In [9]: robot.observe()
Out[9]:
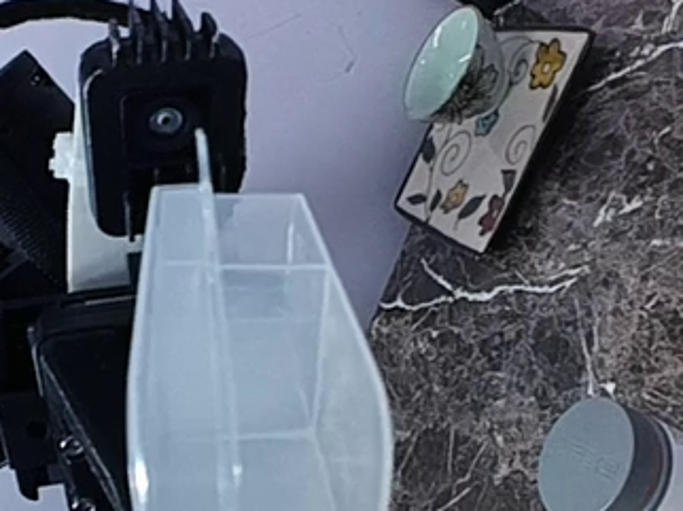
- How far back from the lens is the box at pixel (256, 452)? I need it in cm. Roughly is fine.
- Somewhere near 6 cm.
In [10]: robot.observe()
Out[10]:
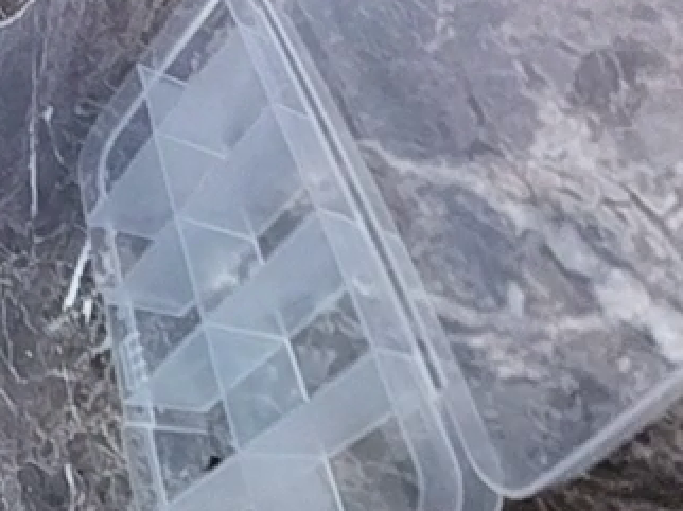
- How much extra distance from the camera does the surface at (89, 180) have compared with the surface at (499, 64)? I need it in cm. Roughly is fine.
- By about 10 cm.
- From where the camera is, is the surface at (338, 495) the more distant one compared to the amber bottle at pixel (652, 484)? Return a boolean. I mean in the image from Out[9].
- False
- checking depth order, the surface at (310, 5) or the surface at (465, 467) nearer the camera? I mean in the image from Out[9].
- That's the surface at (465, 467).
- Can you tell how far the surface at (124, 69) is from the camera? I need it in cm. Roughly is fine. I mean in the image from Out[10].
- The camera is 22 cm from the surface at (124, 69).
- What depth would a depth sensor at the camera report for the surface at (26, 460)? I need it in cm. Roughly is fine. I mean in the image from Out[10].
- The surface at (26, 460) sits about 21 cm away.
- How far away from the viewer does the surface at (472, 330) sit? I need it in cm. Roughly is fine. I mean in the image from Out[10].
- 11 cm.
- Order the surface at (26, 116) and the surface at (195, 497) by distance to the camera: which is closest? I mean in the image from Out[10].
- I'd say the surface at (195, 497).
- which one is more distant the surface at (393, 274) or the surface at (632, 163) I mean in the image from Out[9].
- It's the surface at (393, 274).
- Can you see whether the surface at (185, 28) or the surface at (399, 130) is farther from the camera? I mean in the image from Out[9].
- The surface at (399, 130) is the farther one.
